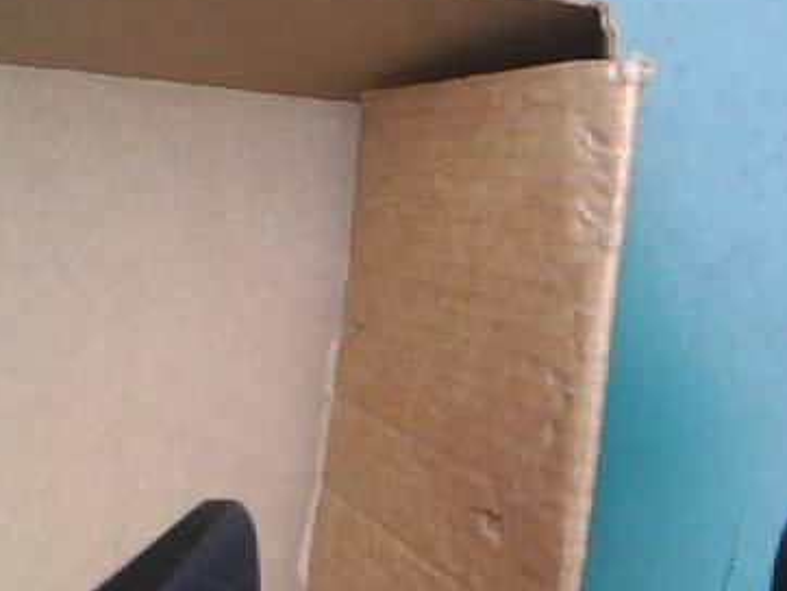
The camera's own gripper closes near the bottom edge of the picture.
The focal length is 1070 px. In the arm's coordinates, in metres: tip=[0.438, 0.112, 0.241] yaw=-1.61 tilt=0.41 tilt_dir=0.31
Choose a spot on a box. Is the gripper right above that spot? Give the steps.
Box: pixel (183, 224)
Going straight down, the gripper lands at: (548, 515)
Error right in the picture: about -0.107 m
Error up in the picture: about 0.053 m
Picture right, in the arm's axes = (cos(yaw), sin(yaw)) = (cos(-1.61), sin(-1.61)) = (-0.039, -0.999)
Picture up, in the arm's axes = (-sin(yaw), cos(yaw)) = (0.999, -0.039)
Move = error right * picture right + error up * picture up = -0.107 * (-0.039, -0.999) + 0.053 * (0.999, -0.039) = (0.057, 0.105) m
Goal = tip + move = (0.438, 0.112) + (0.057, 0.105) = (0.495, 0.217) m
Length of the move = sqrt(0.057^2 + 0.105^2) = 0.119 m
Lined up (within 0.02 m)? 0.119 >= 0.02, so no
